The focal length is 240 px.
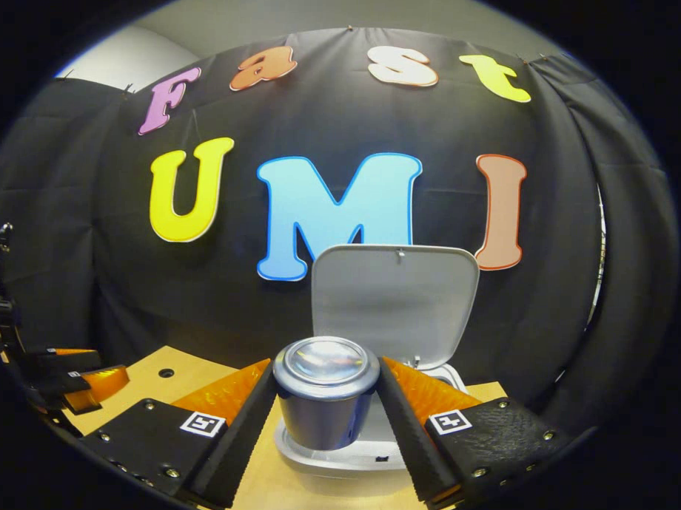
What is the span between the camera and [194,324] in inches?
21.50

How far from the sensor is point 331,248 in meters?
0.234

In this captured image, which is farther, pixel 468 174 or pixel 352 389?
pixel 468 174

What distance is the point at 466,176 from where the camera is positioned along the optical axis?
42.0 cm

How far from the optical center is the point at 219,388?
91 millimetres

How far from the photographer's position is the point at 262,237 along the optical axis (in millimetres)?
482

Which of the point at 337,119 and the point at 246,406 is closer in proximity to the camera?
the point at 246,406

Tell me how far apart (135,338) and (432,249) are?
2.984ft

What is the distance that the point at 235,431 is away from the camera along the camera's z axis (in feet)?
0.191

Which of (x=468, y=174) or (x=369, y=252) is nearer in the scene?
(x=369, y=252)

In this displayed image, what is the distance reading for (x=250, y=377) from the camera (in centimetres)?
11.0

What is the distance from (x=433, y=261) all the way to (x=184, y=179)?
1.963 feet

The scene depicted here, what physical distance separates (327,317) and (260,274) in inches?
11.16

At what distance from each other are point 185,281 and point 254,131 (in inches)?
18.50

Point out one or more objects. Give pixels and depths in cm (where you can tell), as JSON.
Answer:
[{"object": "pop can", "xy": [326, 395], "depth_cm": 10.1}, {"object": "white garbage bin", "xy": [360, 455]}]

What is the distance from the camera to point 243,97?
0.447m

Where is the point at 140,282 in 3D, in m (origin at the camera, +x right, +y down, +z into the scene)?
(-0.639, 0.096, 0.549)

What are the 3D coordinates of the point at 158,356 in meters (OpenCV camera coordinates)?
(-0.583, 0.372, 0.521)
